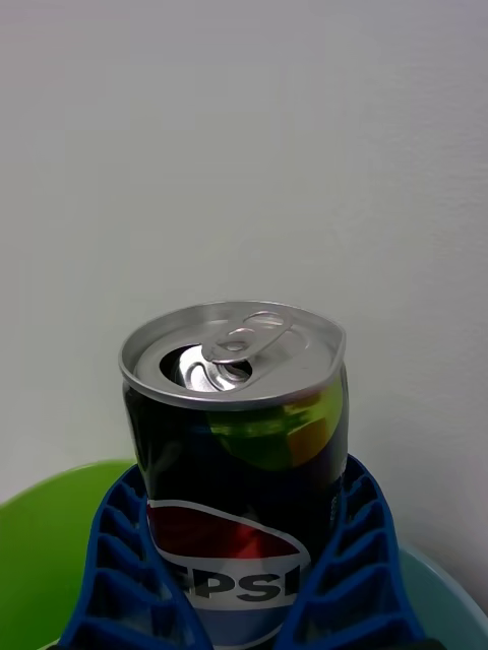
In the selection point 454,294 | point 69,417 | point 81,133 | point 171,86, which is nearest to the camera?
point 454,294

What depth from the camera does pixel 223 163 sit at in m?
0.211

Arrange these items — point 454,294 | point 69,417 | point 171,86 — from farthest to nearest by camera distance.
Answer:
point 69,417, point 171,86, point 454,294

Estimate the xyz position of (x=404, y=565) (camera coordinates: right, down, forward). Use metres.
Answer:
(0.085, 0.123, 0.204)

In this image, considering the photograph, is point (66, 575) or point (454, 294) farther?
point (66, 575)

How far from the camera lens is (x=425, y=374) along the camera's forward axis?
0.198m

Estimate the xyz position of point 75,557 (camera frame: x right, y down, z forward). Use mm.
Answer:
(-142, 199, 343)

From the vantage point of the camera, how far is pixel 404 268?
186 mm

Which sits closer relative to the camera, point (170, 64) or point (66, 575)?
point (170, 64)

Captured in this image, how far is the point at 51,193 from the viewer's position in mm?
291

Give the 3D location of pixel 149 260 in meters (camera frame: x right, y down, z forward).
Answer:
(-0.059, -0.045, 0.264)

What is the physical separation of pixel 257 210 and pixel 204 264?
0.160 feet

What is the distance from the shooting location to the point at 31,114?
0.273 meters

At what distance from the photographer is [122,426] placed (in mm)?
355

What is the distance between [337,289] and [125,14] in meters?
0.183

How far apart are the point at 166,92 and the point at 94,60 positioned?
56 mm

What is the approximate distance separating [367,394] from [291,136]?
0.454 feet

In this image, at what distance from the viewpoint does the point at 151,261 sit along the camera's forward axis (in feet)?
0.862

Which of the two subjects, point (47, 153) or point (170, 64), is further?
point (47, 153)

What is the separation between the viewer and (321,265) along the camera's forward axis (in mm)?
205

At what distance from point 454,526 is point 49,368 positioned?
35.6 centimetres

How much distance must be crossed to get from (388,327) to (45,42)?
0.871ft

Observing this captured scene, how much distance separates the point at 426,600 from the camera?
0.631 ft
